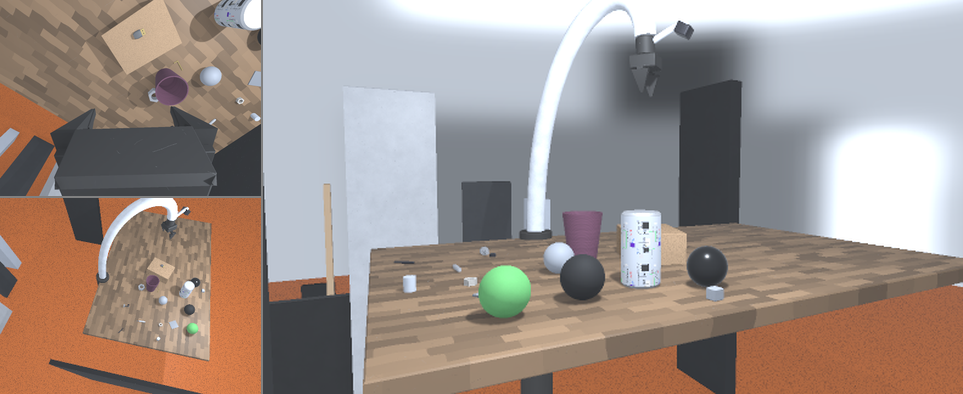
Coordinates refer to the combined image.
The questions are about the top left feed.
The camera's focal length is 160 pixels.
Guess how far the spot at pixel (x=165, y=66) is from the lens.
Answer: 481 millimeters
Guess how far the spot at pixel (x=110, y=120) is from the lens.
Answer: 579 millimeters
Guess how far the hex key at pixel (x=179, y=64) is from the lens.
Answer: 474 millimeters
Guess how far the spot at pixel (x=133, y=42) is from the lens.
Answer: 388 millimeters
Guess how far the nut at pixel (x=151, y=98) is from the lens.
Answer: 517 millimeters
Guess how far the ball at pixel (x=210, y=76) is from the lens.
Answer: 438 millimeters
